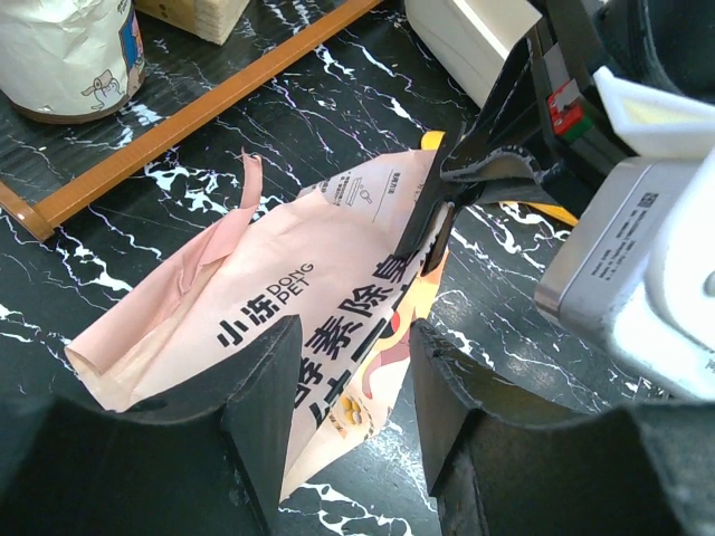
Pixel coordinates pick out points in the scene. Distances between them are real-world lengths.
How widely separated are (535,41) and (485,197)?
76mm

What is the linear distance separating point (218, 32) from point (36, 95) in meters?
0.166

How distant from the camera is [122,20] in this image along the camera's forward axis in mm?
307

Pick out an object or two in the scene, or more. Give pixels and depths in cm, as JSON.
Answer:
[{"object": "litter bag", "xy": [302, 302], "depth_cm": 22.2}, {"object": "white sack", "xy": [66, 50], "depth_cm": 28.3}]

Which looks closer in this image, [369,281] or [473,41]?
[369,281]

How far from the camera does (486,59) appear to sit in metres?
0.431

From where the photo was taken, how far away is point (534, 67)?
154 mm

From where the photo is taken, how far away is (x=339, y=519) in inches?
12.39

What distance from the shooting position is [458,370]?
9.7 cm

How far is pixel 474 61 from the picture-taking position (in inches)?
17.72

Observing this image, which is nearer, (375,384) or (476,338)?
(375,384)

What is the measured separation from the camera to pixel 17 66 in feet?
0.944

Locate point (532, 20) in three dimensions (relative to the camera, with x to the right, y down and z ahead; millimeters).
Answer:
(155, -225, 386)

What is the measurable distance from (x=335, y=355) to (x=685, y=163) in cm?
14.5

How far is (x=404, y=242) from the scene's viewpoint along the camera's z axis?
238 millimetres

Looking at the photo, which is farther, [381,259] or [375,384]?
[375,384]

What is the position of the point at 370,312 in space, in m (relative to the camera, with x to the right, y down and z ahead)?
(0.005, 0.019, 0.208)

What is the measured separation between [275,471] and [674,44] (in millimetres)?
157
